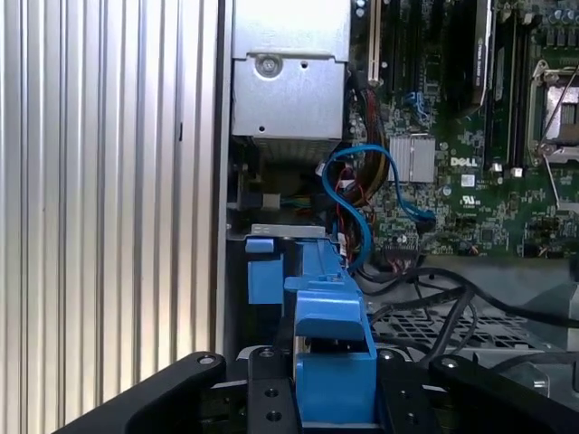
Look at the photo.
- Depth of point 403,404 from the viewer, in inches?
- Around 3.6 inches.
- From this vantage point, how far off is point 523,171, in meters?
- Around 0.336 meters.
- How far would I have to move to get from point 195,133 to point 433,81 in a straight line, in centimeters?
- Around 23.9 centimeters.
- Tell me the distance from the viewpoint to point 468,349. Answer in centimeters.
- Around 27.5 centimeters.
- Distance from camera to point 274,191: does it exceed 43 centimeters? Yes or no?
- No.
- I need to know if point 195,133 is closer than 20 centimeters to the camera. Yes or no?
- No.
